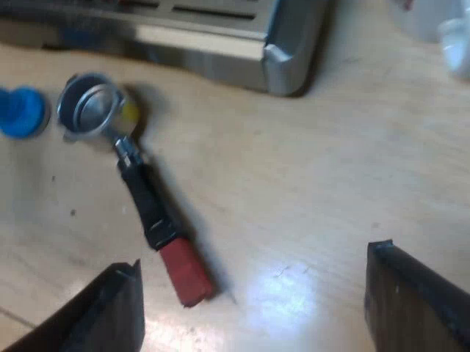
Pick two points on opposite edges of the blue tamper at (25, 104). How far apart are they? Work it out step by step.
Physical size: about 4.7 cm
Edges: (25, 86), (25, 138)
Size in pixels = 138 - 86 = 52 px
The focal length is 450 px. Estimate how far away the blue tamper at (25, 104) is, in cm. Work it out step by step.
Depth = focal length * physical size / size in pixels = 450 * 4.7 / 52 = 40.7 cm
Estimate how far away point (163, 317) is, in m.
0.343
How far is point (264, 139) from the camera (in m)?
0.354
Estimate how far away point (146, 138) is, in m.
0.383
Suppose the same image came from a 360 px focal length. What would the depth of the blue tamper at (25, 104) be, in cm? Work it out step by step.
Depth = focal length * physical size / size in pixels = 360 * 4.7 / 52 = 32.5 cm
